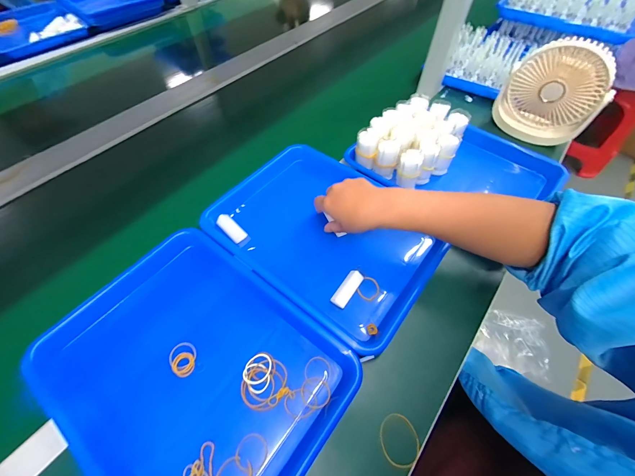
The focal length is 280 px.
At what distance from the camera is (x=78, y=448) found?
0.277 meters

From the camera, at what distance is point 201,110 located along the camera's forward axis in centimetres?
131.4

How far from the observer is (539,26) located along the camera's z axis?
2.300ft

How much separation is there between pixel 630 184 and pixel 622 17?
129.6 cm

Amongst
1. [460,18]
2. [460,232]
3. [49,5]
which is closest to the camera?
[460,232]

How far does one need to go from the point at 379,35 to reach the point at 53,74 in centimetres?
168.2

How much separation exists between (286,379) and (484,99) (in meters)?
0.701

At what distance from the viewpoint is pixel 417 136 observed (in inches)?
19.01

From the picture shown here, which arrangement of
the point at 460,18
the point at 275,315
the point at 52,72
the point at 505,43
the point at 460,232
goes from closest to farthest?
the point at 460,232 < the point at 275,315 < the point at 460,18 < the point at 505,43 < the point at 52,72

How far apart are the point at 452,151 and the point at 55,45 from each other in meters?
1.133

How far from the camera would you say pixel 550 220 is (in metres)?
0.281

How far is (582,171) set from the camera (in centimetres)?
156.3

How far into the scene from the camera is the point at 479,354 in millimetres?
516

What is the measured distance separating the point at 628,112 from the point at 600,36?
0.902 m

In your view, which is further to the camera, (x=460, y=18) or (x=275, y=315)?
(x=460, y=18)

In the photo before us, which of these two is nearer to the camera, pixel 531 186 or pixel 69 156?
pixel 531 186

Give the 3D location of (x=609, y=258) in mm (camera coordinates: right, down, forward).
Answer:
(248, 18, 237)

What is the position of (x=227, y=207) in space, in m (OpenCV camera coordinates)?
(-0.150, -0.051, 0.464)

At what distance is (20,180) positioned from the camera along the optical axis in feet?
1.898

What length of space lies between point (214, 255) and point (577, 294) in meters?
0.404

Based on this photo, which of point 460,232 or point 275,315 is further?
point 275,315

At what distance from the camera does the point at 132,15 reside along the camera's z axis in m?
0.906

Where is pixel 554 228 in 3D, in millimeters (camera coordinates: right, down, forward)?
(234, -10, 276)
